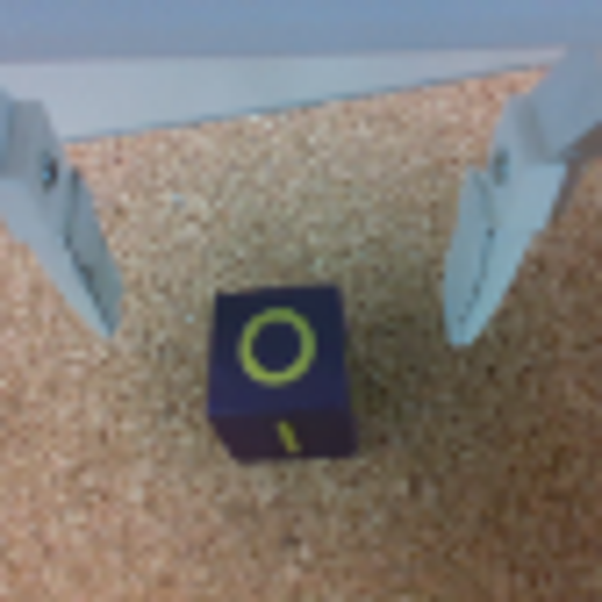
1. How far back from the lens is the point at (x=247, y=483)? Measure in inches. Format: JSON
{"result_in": 8.1}
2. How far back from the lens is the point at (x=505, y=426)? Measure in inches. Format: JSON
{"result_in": 8.1}
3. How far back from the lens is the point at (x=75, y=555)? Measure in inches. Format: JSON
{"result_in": 8.0}
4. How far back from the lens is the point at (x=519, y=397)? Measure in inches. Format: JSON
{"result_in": 8.2}
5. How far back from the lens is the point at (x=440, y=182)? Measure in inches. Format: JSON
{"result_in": 9.9}
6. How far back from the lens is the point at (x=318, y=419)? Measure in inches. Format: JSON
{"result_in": 7.3}
